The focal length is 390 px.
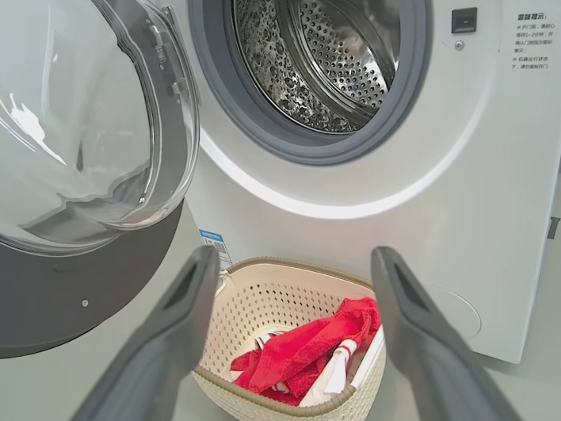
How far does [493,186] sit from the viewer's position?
389mm

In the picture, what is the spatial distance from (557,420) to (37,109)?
0.633 m

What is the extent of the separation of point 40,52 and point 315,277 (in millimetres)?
432

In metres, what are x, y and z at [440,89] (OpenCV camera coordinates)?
(0.152, -0.116, 0.383)

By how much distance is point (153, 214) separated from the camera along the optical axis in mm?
378

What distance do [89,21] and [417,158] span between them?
1.132ft

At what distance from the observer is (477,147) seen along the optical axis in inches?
14.84

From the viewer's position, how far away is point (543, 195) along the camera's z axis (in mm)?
368

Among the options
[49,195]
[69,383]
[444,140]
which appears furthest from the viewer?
[69,383]

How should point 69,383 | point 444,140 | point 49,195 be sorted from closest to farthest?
point 49,195 → point 444,140 → point 69,383

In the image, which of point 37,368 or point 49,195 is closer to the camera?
point 49,195

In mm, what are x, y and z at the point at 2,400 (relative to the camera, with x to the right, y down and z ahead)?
(-477, 325, 650)

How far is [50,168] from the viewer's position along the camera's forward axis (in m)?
0.302

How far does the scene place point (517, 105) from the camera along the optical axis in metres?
0.338

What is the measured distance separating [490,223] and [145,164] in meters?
0.357

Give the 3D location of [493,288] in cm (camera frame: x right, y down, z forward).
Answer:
(24.4, 8.9, 45.6)

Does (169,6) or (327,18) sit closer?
(169,6)

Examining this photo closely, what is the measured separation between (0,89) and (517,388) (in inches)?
25.09

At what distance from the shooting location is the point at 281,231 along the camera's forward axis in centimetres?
61.3

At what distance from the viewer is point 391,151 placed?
0.454 m

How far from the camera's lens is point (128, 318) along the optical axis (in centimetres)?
77.3

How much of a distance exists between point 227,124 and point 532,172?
0.385m

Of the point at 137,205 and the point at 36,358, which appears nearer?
the point at 137,205
